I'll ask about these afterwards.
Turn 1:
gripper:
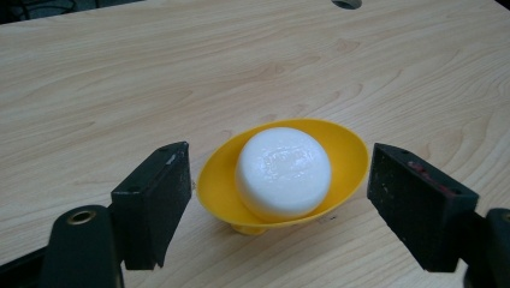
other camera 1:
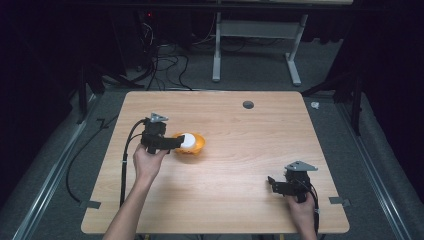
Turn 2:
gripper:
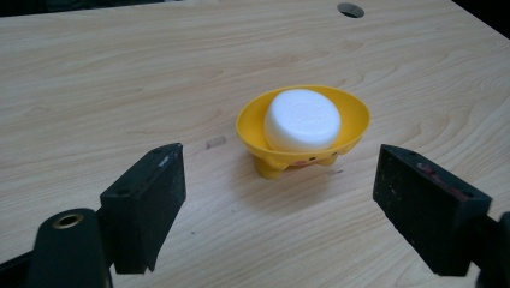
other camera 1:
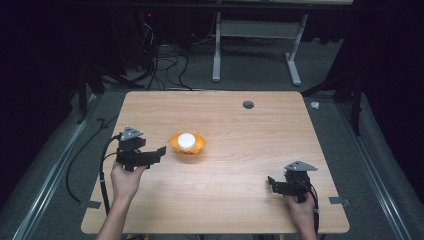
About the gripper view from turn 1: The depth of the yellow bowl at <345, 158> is 7.9 inches.
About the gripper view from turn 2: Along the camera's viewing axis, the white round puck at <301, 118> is 8.6 inches out.
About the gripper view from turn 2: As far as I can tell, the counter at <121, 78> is 12.0 inches from the camera.
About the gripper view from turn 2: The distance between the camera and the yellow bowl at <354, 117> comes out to 9.8 inches.
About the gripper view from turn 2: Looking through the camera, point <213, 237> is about 8.6 inches away.
